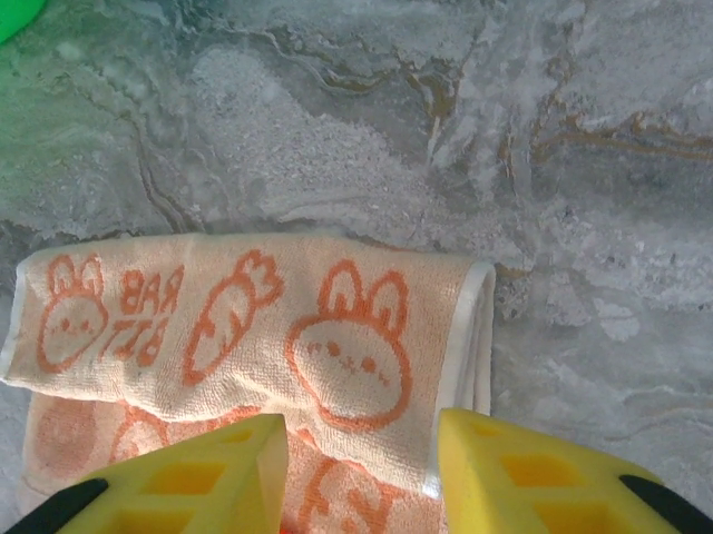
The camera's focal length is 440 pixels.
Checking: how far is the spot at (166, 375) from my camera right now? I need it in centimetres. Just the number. 17.9
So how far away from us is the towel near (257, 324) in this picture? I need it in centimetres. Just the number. 16.8
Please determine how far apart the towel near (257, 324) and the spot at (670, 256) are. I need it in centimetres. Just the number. 15.0
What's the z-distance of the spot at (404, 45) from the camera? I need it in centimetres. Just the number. 20.5
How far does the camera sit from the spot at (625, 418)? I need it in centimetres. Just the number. 14.5
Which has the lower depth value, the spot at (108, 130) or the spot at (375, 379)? spot at (375, 379)
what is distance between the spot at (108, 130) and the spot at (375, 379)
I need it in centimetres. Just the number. 25.1
